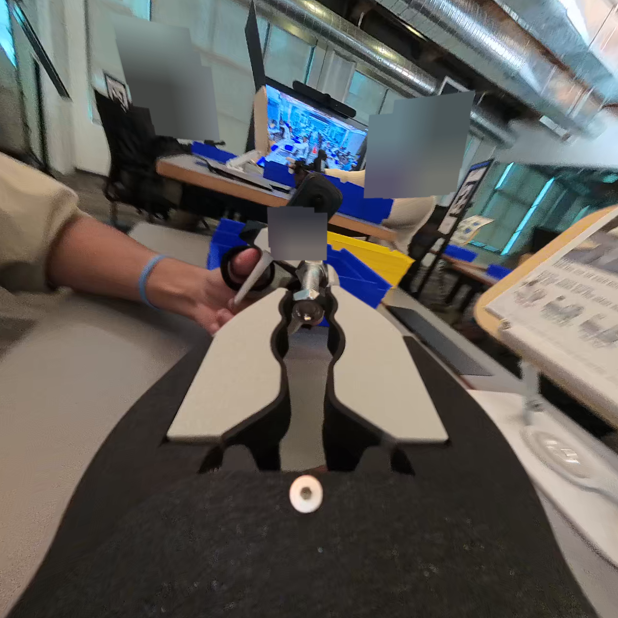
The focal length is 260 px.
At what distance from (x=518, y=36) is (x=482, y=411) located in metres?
4.855

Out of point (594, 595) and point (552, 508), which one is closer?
point (594, 595)

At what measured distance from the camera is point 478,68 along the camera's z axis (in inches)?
127.54

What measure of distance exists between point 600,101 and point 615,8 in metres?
1.730

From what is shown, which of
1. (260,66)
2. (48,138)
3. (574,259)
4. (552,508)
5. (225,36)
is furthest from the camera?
(225,36)

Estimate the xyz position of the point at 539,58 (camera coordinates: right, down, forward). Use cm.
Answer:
(272.4, -295.5, 314.5)

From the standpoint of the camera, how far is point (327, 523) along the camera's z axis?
0.045 meters

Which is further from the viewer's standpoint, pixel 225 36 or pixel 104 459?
pixel 225 36

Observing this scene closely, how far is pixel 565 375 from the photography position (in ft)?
0.891

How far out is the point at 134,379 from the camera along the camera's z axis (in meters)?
0.255

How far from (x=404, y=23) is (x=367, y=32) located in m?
0.584

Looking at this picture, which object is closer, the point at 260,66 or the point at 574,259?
the point at 574,259

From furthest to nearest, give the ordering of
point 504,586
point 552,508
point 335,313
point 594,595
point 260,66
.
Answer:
point 260,66 > point 552,508 > point 594,595 > point 335,313 > point 504,586

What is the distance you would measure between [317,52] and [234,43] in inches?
50.31

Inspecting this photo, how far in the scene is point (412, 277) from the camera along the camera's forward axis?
4.652ft

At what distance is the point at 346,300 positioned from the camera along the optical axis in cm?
11.4

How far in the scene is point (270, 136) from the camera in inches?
136.36

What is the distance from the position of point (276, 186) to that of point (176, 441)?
1.044 m

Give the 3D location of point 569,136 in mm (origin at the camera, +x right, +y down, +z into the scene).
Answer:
(4156, -2731, 4225)

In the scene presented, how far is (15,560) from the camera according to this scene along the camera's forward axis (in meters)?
0.137

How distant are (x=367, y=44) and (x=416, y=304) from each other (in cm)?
471.7

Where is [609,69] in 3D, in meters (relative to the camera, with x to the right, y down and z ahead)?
(3.079, -2.451, 2.723)

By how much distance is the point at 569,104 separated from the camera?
3.574 m
